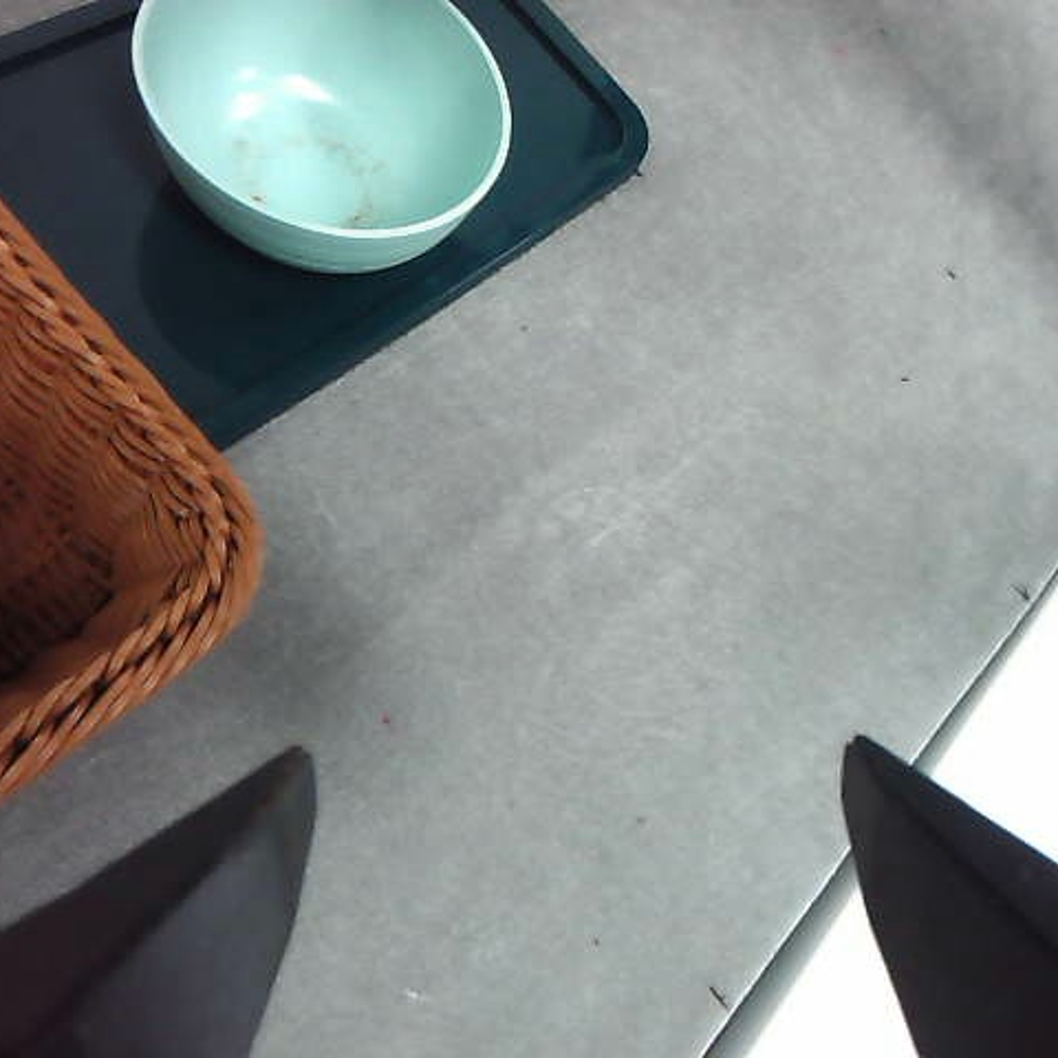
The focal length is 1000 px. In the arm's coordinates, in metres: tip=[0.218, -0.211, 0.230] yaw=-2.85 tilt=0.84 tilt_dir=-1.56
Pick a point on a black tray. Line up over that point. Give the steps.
Black tray: at (241, 331)
Going straight down, the gripper lands at: (383, 912)
Gap right in the image ≈ -0.065 m
Gap up in the image ≈ 0.187 m
Image right, in the arm's axes = (cos(yaw), sin(yaw)) = (cos(-2.85), sin(-2.85)) = (-0.958, -0.287)
Image up, in the arm's axes = (-sin(yaw), cos(yaw)) = (0.287, -0.958)
Move = gap right × image right + gap up × image up = -0.065 × (-0.958, -0.287) + 0.187 × (0.287, -0.958) = (0.116, -0.160) m
Goal = tip + move = (0.218, -0.211) + (0.116, -0.160) = (0.334, -0.371) m
Length of the move = √(0.116² + (-0.160)²) = 0.198 m
Already lined up (within 0.02 m)? 0.198 ≥ 0.02, so no
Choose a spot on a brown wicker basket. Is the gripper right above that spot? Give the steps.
Brown wicker basket: at (117, 527)
Going straight down, the gripper lands at: (383, 912)
Gap right in the image ≈ -0.087 m
Gap up in the image ≈ 0.098 m
Image right, in the arm's axes = (cos(yaw), sin(yaw)) = (cos(-2.85), sin(-2.85)) = (-0.958, -0.287)
Image up, in the arm's axes = (-sin(yaw), cos(yaw)) = (0.287, -0.958)
Move = gap right × image right + gap up × image up = -0.087 × (-0.958, -0.287) + 0.098 × (0.287, -0.958) = (0.111, -0.069) m
Goal = tip + move = (0.218, -0.211) + (0.111, -0.069) = (0.329, -0.280) m
Length of the move = √(0.111² + (-0.069)²) = 0.131 m
Lined up (within 0.02 m)? 0.131 ≥ 0.02, so no
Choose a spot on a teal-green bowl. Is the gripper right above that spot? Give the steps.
Teal-green bowl: at (333, 131)
Going straight down, the gripper lands at: (383, 912)
Gap right in the image ≈ -0.043 m
Gap up in the image ≈ 0.277 m
Image right, in the arm's axes = (cos(yaw), sin(yaw)) = (cos(-2.85), sin(-2.85)) = (-0.958, -0.287)
Image up, in the arm's axes = (-sin(yaw), cos(yaw)) = (0.287, -0.958)
Move = gap right × image right + gap up × image up = -0.043 × (-0.958, -0.287) + 0.277 × (0.287, -0.958) = (0.121, -0.253) m
Goal = tip + move = (0.218, -0.211) + (0.121, -0.253) = (0.339, -0.464) m
Length of the move = √(0.121² + (-0.253)²) = 0.280 m
Lined up (within 0.02 m)? 0.280 ≥ 0.02, so no
